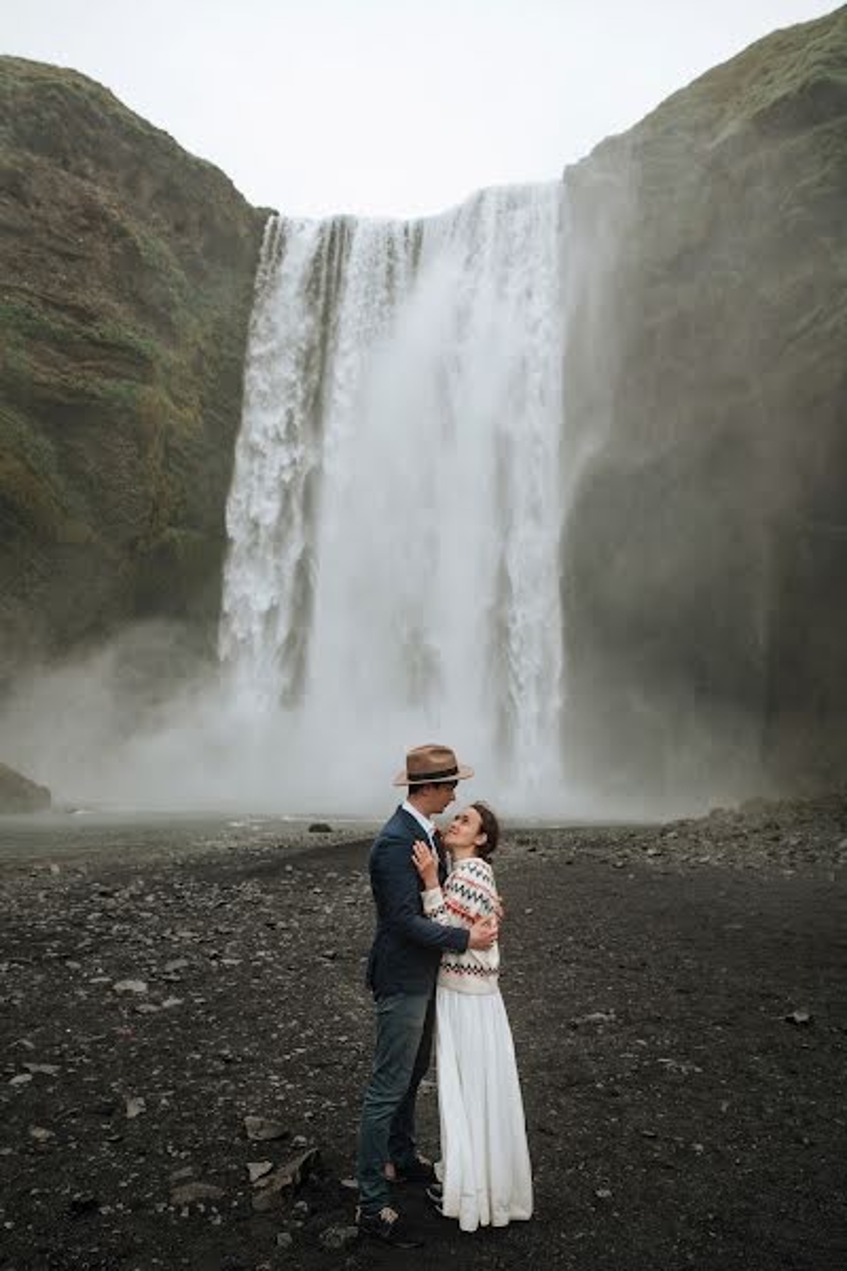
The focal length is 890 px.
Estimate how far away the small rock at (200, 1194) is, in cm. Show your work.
Edge pixels: (170, 1198), (223, 1190)
Actual size ≈ 27.2 cm
Size in the image = √((223 − 170)² + (1198 − 1190)²) = 54 px
Depth = focal length × actual size / size in the image = 890 × 27.2 / 54 = 448.3 cm
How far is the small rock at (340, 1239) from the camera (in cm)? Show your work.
Edge pixels: (319, 1237), (356, 1237)
Actual size ≈ 17.1 cm
Size in the image = 356 − 319 = 37 px
Depth = focal length × actual size / size in the image = 890 × 17.1 / 37 = 411.3 cm
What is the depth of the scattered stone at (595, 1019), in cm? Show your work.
Edge pixels: (569, 1023), (615, 1018)
Actual size ≈ 38.2 cm
Size in the image = √((615 − 569)² + (1023 − 1018)²) = 46 px
Depth = focal length × actual size / size in the image = 890 × 38.2 / 46 = 739.1 cm
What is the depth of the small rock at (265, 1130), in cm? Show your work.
Edge pixels: (243, 1129), (287, 1129)
Actual size ≈ 25.8 cm
Size in the image = 287 − 243 = 44 px
Depth = focal length × actual size / size in the image = 890 × 25.8 / 44 = 521.9 cm
